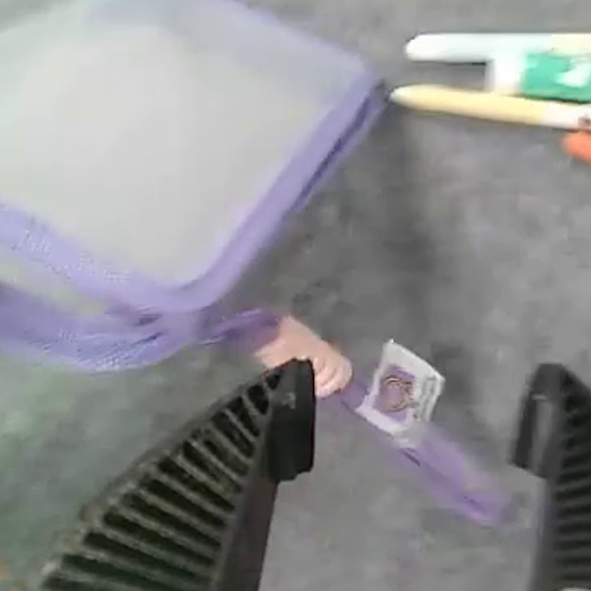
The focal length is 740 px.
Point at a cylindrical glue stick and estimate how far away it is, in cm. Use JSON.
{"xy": [570, 78], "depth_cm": 32.6}
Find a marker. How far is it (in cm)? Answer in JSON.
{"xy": [445, 48], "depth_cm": 34.9}
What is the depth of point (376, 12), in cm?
36.6
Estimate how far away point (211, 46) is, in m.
0.366
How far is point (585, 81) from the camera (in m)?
0.325
